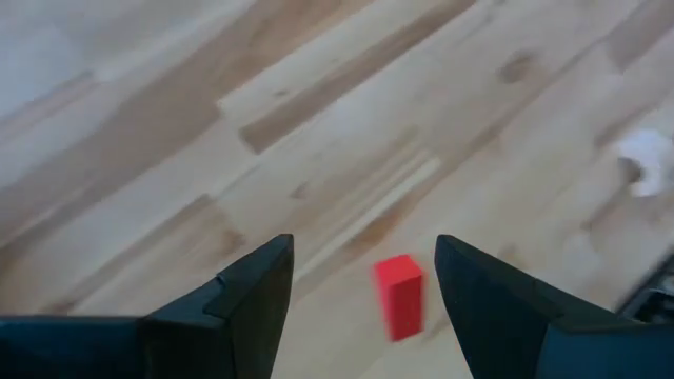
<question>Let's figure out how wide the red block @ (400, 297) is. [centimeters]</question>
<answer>I'd estimate 3.3cm.</answer>
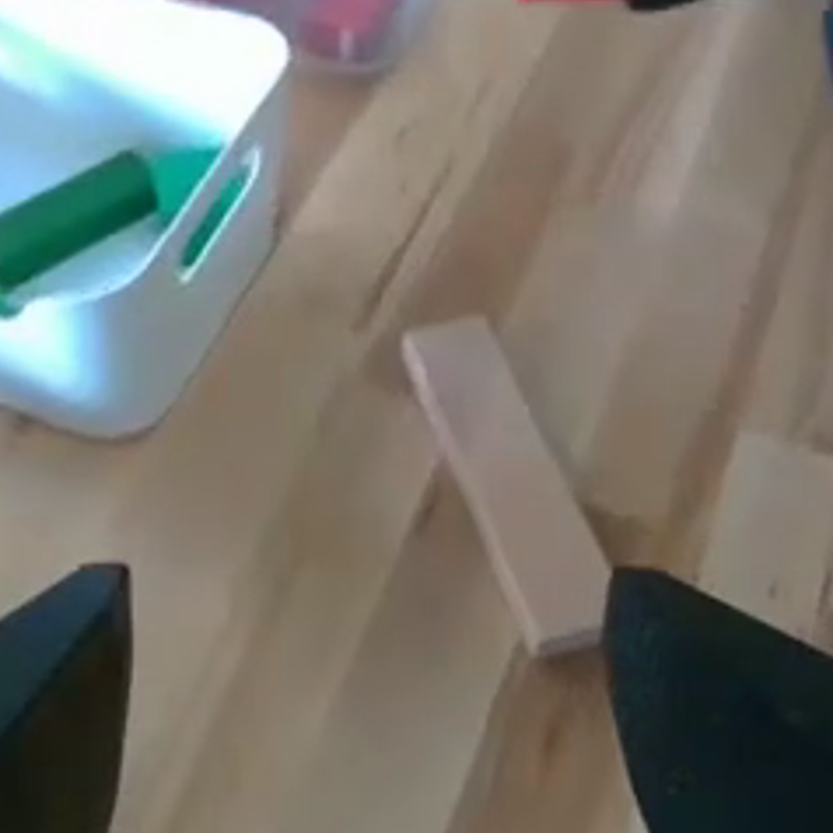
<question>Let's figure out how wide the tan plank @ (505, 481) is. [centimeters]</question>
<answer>I'd estimate 3.2cm.</answer>
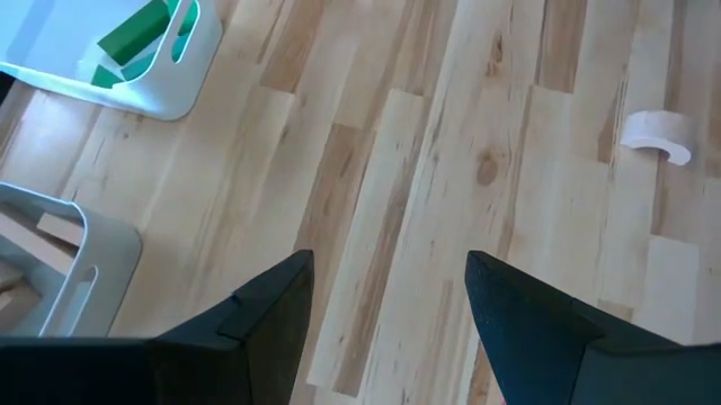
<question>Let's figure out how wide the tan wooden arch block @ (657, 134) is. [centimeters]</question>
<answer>I'd estimate 3.5cm.</answer>
